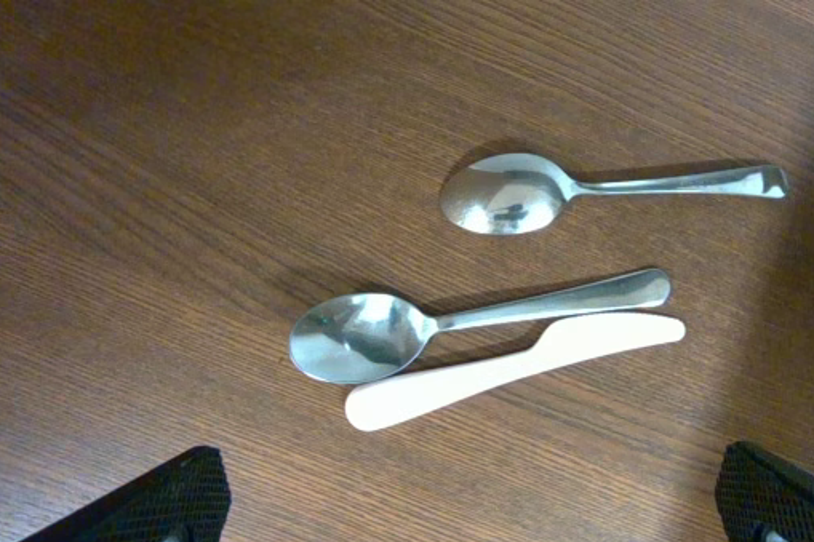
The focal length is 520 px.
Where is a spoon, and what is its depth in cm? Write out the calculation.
Position in the image: (504, 197)
Edges: (442, 194), (784, 194)
Size in the image = 784 - 442 = 342 px
True size ~ 18.9 cm
Distance from the camera = focal length * true size / size in the image = 520 * 18.9 / 342 = 28.7 cm
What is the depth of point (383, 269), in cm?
25.9
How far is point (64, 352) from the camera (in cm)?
23.9
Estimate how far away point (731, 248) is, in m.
0.279
